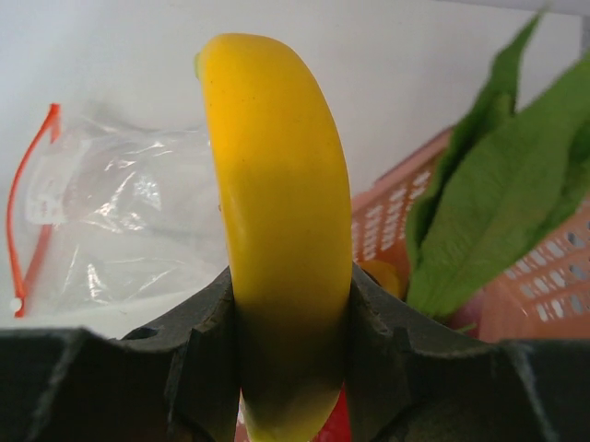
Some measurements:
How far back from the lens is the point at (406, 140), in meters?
0.438 m.
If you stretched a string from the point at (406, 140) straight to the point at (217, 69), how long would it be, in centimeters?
38.3 cm.
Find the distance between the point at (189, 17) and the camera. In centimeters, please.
55.1 cm.
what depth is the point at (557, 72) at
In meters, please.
0.447 m.
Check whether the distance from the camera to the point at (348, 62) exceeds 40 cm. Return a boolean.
True
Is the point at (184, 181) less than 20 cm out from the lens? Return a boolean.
False
